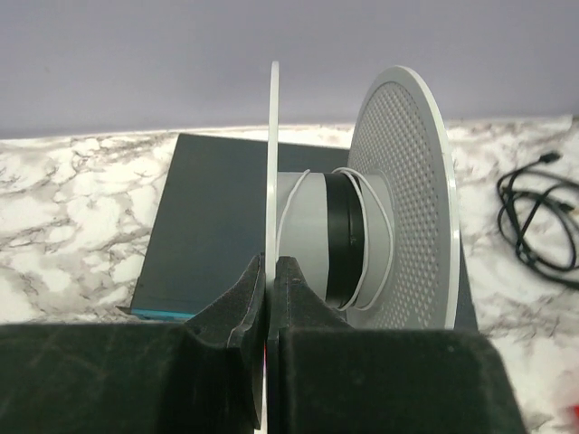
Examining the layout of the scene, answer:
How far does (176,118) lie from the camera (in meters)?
0.618

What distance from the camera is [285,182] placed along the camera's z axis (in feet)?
0.608

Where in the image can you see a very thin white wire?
[289, 197]

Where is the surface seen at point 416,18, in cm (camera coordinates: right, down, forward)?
(17.7, -28.8, 49.8)

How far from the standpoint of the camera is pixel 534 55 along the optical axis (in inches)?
22.65

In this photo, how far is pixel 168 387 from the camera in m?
0.034

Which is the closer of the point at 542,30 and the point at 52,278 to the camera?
the point at 52,278

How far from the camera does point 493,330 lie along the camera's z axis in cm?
49.9

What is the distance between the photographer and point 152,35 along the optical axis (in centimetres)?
47.9

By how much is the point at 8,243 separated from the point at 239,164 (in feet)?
1.163

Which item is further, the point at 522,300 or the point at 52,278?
the point at 522,300

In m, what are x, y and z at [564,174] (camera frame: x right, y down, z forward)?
(0.502, -0.087, 0.644)

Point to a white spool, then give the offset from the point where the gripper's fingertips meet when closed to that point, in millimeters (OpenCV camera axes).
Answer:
(409, 199), offset (59, -28, 8)

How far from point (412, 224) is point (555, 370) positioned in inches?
19.32

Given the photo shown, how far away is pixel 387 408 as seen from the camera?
3.0 cm

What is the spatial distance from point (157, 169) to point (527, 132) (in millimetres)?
699

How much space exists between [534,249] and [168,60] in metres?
0.638

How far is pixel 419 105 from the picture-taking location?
5.93 inches

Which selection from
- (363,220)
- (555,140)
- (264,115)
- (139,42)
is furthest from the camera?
(555,140)
